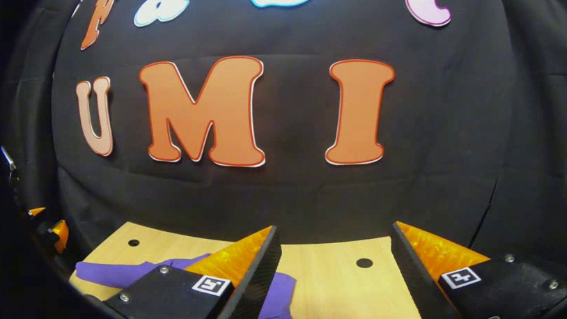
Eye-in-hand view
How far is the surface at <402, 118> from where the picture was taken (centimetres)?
Close to 51.4 cm.
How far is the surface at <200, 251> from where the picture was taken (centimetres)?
Close to 70.8 cm.
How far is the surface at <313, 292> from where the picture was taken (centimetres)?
Close to 52.9 cm.
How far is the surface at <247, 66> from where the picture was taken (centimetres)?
Close to 47.0 cm.
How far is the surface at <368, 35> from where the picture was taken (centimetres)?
Close to 42.9 cm.
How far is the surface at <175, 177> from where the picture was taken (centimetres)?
Close to 61.2 cm.
